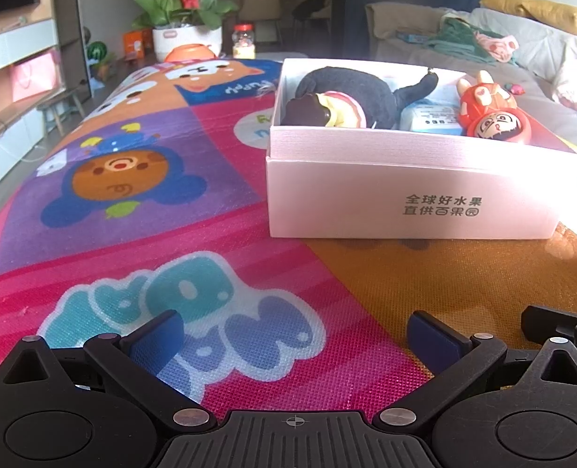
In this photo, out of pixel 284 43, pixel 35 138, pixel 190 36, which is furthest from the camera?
pixel 284 43

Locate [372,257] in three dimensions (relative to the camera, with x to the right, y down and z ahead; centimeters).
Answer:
(4.6, 1.3, 18.8)

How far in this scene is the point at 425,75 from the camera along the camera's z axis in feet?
0.893

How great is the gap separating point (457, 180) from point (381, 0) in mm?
2137

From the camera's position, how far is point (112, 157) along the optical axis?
277mm

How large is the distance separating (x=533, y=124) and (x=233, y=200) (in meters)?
0.228

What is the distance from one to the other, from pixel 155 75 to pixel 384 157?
43.7cm

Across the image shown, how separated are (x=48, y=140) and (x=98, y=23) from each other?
1.631m

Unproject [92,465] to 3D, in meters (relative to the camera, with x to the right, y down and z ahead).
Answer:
(-0.033, 0.040, 0.043)

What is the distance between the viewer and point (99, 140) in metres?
0.295

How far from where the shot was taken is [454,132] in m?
0.241

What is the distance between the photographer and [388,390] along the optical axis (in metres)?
0.127

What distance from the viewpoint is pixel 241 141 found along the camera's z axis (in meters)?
0.309

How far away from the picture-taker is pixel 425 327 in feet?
0.386

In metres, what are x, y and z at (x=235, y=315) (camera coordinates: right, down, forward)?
(-0.025, 0.038, 0.159)

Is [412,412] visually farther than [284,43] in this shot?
No

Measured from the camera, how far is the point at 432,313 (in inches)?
6.19

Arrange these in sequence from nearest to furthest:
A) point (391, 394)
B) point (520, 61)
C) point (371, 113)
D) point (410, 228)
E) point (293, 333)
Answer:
point (391, 394) → point (293, 333) → point (410, 228) → point (371, 113) → point (520, 61)

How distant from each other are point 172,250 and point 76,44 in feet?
9.307

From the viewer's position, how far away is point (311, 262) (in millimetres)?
186

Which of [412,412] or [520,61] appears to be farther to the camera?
[520,61]

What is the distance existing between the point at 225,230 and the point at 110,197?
0.101 meters

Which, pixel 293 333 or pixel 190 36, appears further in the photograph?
pixel 190 36
